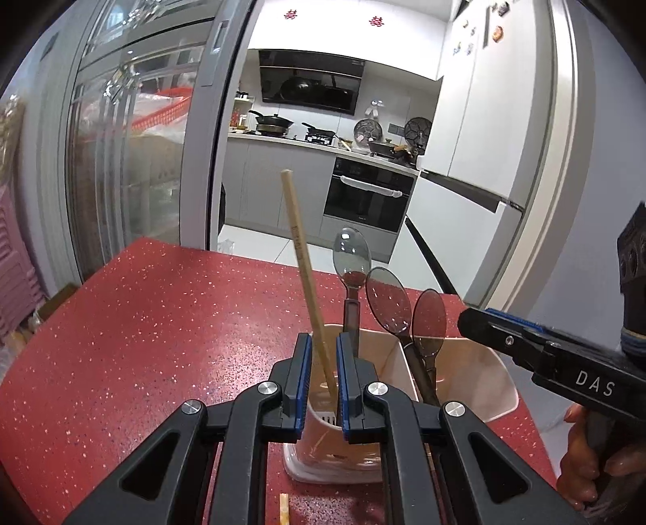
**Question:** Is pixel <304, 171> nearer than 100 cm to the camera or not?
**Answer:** no

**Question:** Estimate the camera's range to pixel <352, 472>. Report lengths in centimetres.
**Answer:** Approximately 15.0 cm.

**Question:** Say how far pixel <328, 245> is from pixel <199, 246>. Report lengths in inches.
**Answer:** It's about 59.9 in.

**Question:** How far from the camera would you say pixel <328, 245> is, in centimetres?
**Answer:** Roughly 195.3 cm.

